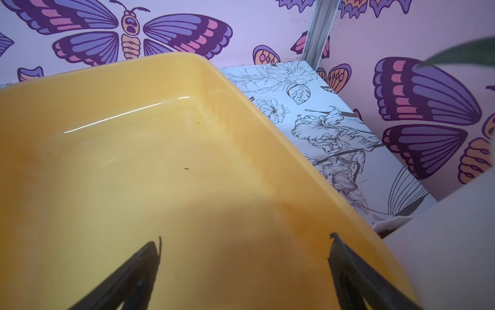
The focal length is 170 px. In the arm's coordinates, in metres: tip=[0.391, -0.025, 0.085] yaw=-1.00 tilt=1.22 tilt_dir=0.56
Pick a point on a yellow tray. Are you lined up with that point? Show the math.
Yellow tray: at (141, 152)
Going straight down, the gripper lands at: (242, 278)
Error right in the picture ≈ -0.129 m
Error up in the picture ≈ 0.123 m
Picture right, in the arm's axes = (cos(yaw), sin(yaw)) = (cos(-1.00), sin(-1.00)) = (0.540, -0.841)
Picture up, in the arm's axes = (-sin(yaw), cos(yaw)) = (0.841, 0.540)
Move = error right × picture right + error up × picture up = -0.129 × (0.540, -0.841) + 0.123 × (0.841, 0.540) = (0.034, 0.175) m
New position = tip + move = (0.391, -0.025) + (0.034, 0.175) = (0.425, 0.150) m
Distance to move = √(0.034² + 0.175²) = 0.178 m
Lined up (within 0.02 m)? 0.178 ≥ 0.02, so no
